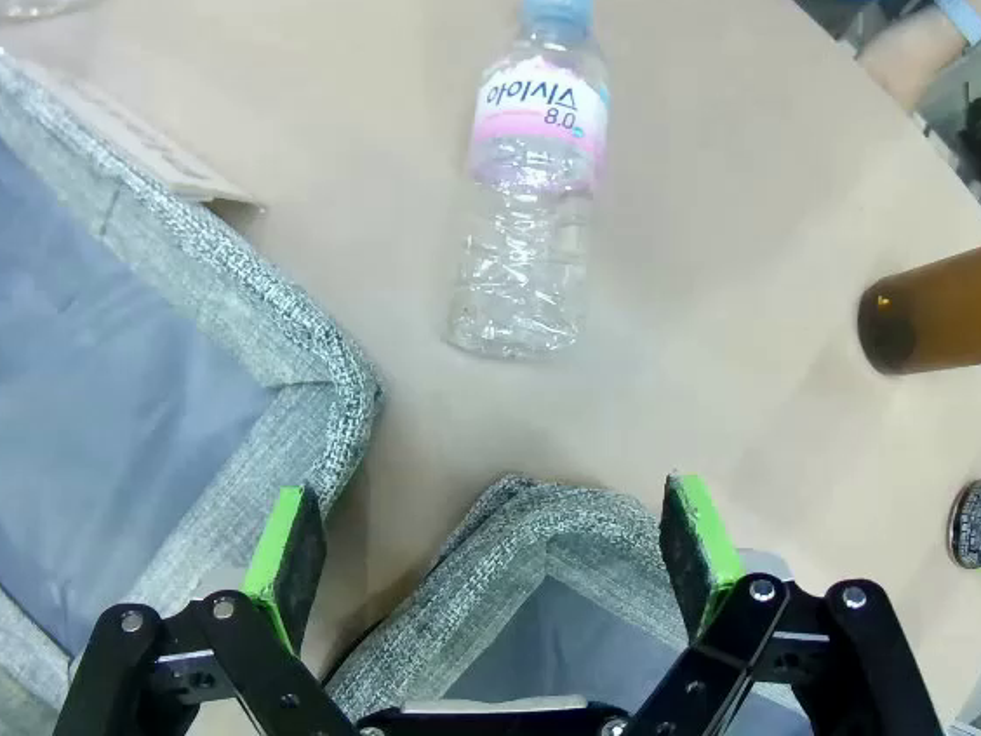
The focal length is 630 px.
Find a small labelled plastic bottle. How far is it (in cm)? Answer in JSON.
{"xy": [533, 164], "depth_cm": 22.8}
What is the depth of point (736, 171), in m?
0.295
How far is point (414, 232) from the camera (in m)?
0.267
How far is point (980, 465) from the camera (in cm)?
30.1
